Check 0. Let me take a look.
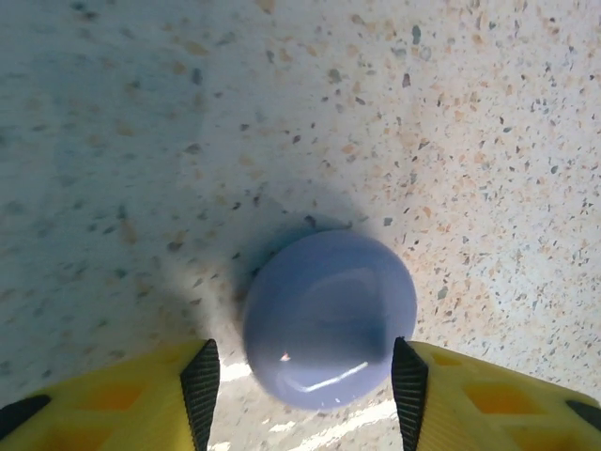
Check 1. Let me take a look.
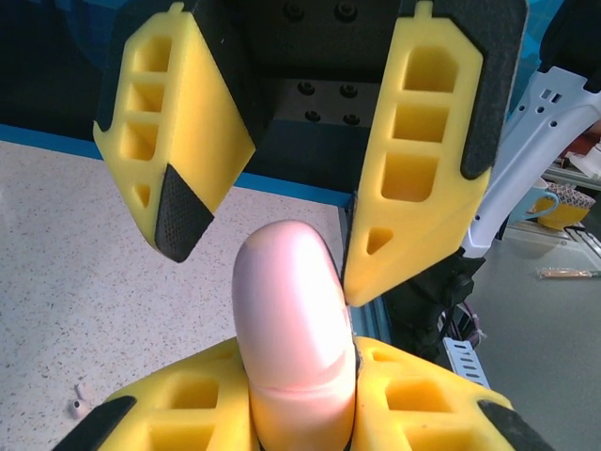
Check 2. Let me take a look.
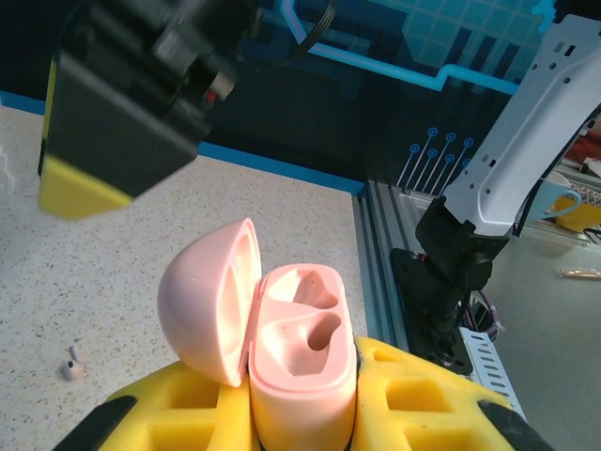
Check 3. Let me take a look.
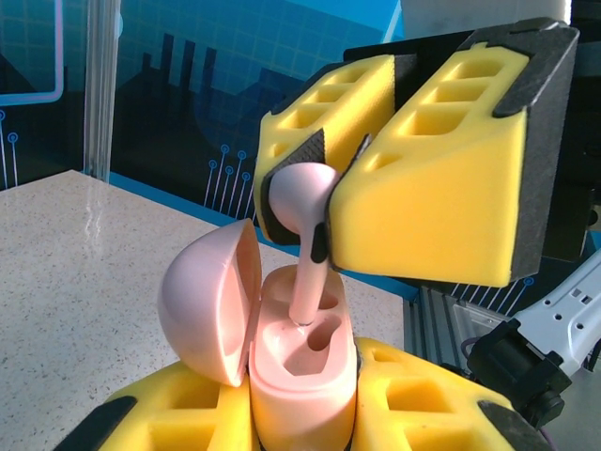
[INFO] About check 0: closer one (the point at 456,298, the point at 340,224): point at 340,224
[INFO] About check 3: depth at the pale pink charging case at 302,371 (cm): 7
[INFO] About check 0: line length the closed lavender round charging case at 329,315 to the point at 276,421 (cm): 5
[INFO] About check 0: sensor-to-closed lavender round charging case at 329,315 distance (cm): 9
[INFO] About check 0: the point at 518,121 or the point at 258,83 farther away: point at 518,121
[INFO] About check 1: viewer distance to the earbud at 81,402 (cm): 32
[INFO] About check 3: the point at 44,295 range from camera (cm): 44
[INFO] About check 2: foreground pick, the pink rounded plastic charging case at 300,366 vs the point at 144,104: pink rounded plastic charging case at 300,366
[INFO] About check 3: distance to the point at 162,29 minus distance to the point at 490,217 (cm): 60
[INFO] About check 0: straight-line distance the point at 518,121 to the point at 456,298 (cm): 6
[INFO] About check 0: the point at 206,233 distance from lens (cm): 9
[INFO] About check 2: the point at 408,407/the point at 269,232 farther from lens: point at 269,232
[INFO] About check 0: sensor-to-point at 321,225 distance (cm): 10
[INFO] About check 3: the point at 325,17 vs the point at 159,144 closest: point at 325,17
